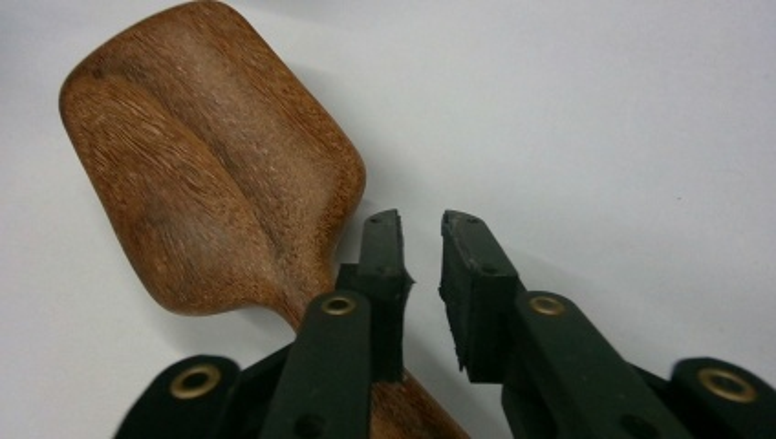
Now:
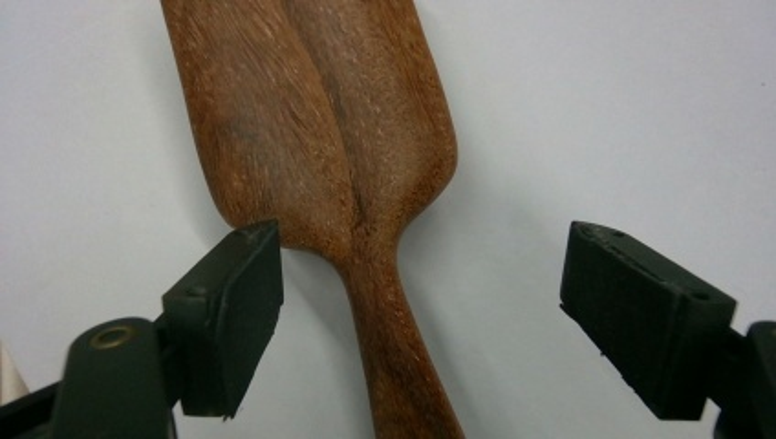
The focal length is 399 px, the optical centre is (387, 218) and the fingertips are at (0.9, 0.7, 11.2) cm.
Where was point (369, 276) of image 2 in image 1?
[305, 303]
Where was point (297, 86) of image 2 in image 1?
[189, 162]
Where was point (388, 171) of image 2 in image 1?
[291, 198]
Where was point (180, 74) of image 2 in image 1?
[99, 197]
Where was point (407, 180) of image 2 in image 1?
[312, 199]
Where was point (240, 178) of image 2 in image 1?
[162, 261]
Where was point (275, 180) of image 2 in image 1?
[191, 248]
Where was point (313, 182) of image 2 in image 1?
[224, 235]
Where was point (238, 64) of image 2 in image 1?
[138, 167]
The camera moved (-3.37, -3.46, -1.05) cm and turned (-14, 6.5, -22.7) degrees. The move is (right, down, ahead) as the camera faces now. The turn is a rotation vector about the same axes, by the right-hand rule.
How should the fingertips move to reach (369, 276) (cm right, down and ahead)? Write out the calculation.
Same point in image 1: (305, 303)
Lens distortion: small
Corrected for the turn = (305, 303) rotated by (14, -6.5, 22.7) degrees = (251, 160)
Shift in x = 251 - 369 = -118 px
Pixels from centre = 251 - 387 = -136 px
Depth = (focal length * move right - pixels from centre * move ahead) / shift = (399 * (-3.37) - (-136) * (-1.05)) / (-118) = (-1344.63 - 142.8) / (-118) = -1487.43 / (-118) = 12.6 cm
Right of the camera = (x - centre x) * depth / focal length = (369 - 387) * 12.6 / 399 = -0.6 cm
Down from the camera = (y - centre y) * depth / focal length = (276 - 218) * 12.6 / 399 = 1.8 cm
From the fingertips = (right, down, depth) - fingertips = (-0.6, 1.8, 12.6) - (0.9, 0.7, 11.2) = (-1.5, 1.1, 1.4) cm
Is that point where the fingertips would close? maybe
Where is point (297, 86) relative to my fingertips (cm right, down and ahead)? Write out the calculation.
Same point in image 1: (189, 162)
Lens distortion: small
Corrected for the turn = (189, 162) rotated by (14, -6.5, 22.7) degrees = (172, -45)
Shift in y = -45 - 86 = -131 px
Pixels from centre = -45 - 218 = -263 px
Depth = (focal length * move down - pixels from centre * move ahead) / shift = (399 * (-3.46) - (-263) * (-1.05)) / (-131) = (-1380.54 - 276.15) / (-131) = -1656.69 / (-131) = 12.6 cm
Right of the camera = (x - centre x) * depth / focal length = (297 - 387) * 12.6 / 399 = -2.8 cm
Down from the camera = (y - centre y) * depth / focal length = (86 - 218) * 12.6 / 399 = -4.2 cm
From the fingertips = (right, down, depth) - fingertips = (-2.8, -4.2, 12.6) - (0.9, 0.7, 11.2) = (-3.7, -4.9, 1.4) cm
Is that point where the fingertips would close? no
